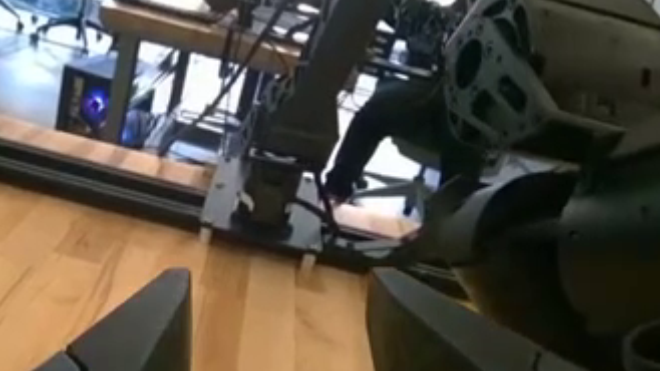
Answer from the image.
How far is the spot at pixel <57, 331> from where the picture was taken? Around 45.9 centimeters.
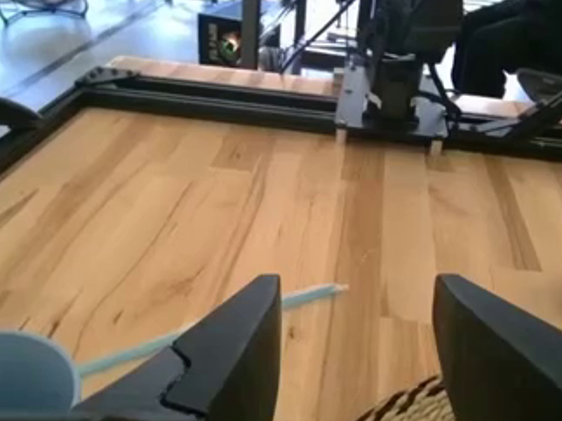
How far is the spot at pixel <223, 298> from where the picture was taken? Around 41.8 centimeters.
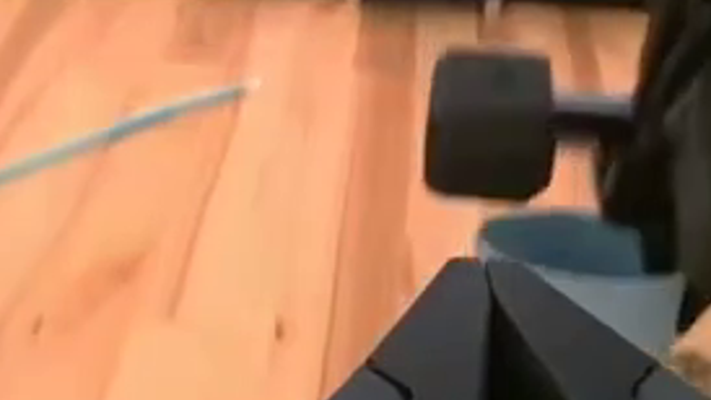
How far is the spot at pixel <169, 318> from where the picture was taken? Around 44.1 centimeters.
